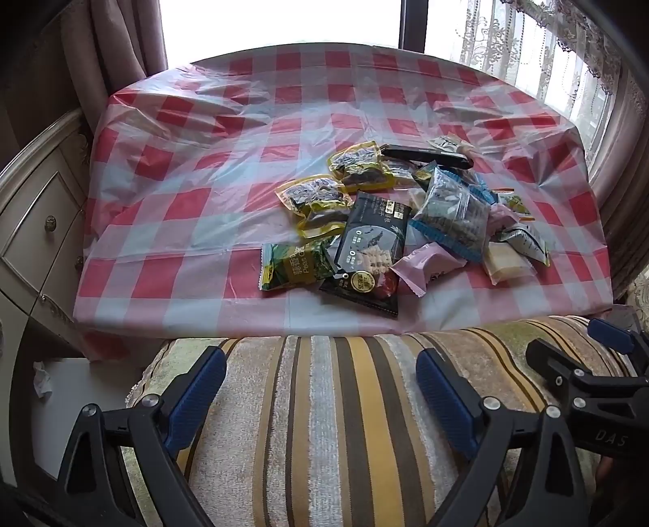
red-and-white checked tablecloth position in the image: 203,162
pixel of the striped cushion: 324,425
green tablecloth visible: nope
